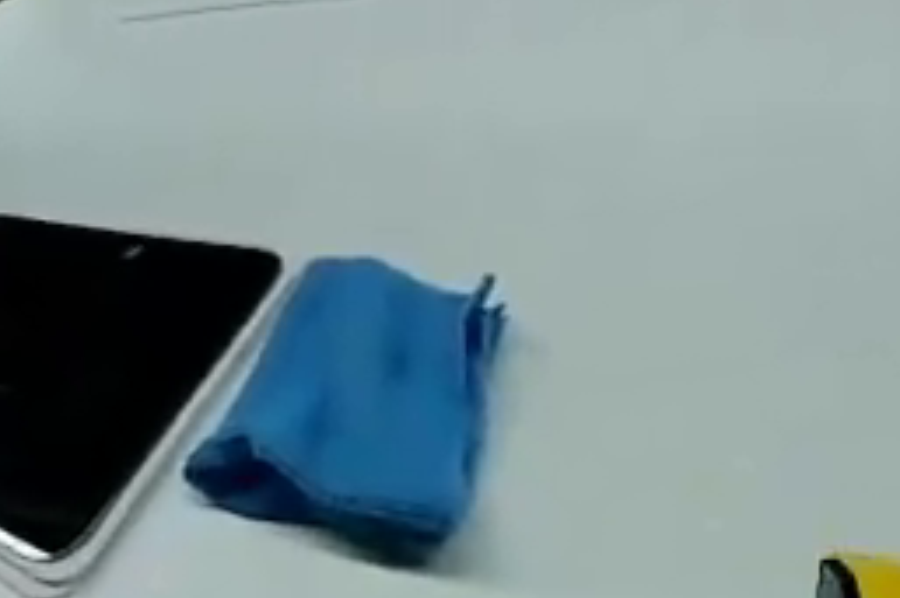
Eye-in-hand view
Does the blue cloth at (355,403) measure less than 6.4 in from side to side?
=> Yep
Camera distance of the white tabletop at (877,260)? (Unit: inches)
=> 9 in
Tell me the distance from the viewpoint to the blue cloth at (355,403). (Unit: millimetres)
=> 207 mm
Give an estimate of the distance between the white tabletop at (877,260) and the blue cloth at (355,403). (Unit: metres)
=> 0.20 m
